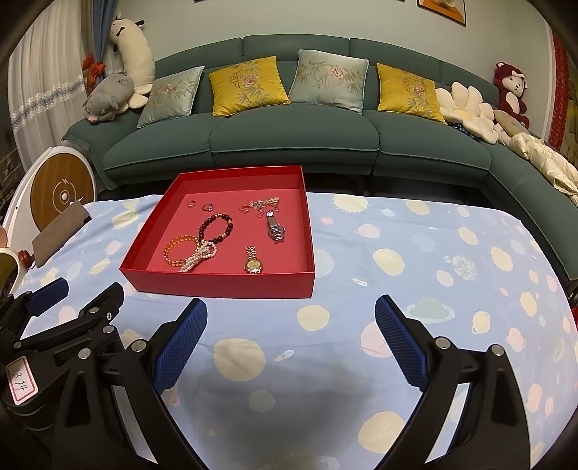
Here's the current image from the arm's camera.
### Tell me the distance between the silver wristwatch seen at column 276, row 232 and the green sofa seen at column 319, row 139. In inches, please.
24.8 inches

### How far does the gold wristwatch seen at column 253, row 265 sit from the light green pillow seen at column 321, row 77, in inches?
45.1 inches

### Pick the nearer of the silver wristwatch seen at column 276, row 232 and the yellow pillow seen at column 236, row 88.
the silver wristwatch

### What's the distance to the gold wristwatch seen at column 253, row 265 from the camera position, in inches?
10.8 inches

